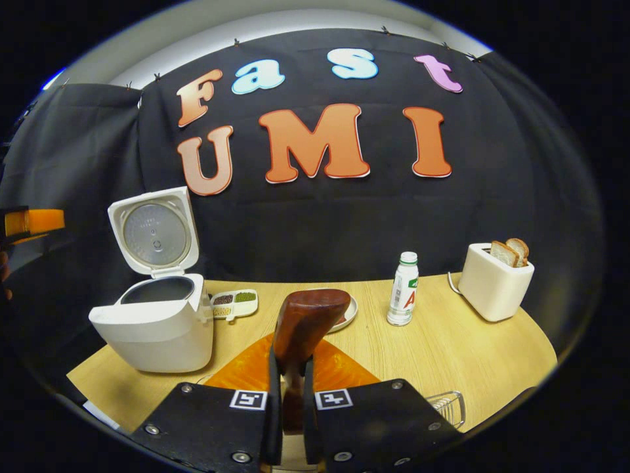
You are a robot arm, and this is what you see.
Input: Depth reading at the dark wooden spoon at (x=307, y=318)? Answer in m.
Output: 0.080 metres.
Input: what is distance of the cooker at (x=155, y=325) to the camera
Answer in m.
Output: 0.221 metres.
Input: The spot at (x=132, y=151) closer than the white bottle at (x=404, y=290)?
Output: No.
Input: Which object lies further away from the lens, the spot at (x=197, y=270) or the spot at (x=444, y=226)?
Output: The spot at (x=197, y=270).
